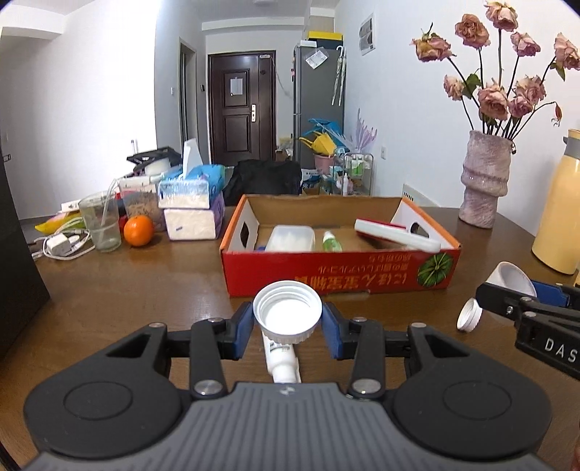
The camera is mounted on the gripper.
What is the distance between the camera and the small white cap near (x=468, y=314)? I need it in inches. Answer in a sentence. Measured from the camera, the small white cap near (x=468, y=314) is 10.5in away.
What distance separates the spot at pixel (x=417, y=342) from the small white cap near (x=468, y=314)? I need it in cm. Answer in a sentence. The distance separating the spot at pixel (x=417, y=342) and the small white cap near (x=468, y=314) is roughly 26.0cm.
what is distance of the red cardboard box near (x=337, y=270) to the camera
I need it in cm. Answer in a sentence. The estimated depth of the red cardboard box near (x=337, y=270) from the camera is 33.3cm.
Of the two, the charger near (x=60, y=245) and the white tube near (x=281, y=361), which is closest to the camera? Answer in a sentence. Looking at the charger near (x=60, y=245) and the white tube near (x=281, y=361), the camera sits closer to the white tube.
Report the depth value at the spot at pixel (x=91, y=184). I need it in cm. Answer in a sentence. The estimated depth of the spot at pixel (x=91, y=184) from the camera is 246.9cm.
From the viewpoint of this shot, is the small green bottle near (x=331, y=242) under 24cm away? no
